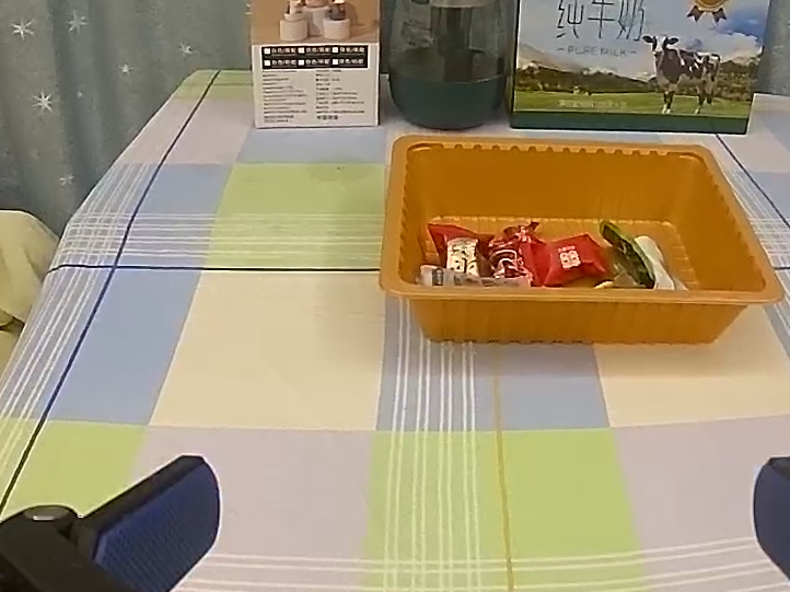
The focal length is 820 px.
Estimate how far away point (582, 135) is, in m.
0.873
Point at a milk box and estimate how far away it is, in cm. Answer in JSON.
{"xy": [639, 27], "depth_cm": 82.2}
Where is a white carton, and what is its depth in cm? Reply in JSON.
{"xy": [316, 34], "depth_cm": 79.3}
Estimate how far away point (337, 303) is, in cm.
59.9
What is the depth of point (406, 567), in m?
0.412
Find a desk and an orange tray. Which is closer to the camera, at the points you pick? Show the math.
Desk: pixel (497, 449), depth ≈ 48.9 cm
Orange tray: pixel (740, 229), depth ≈ 59.7 cm
Comparison: 48.9 < 59.7
Closer to the camera: desk
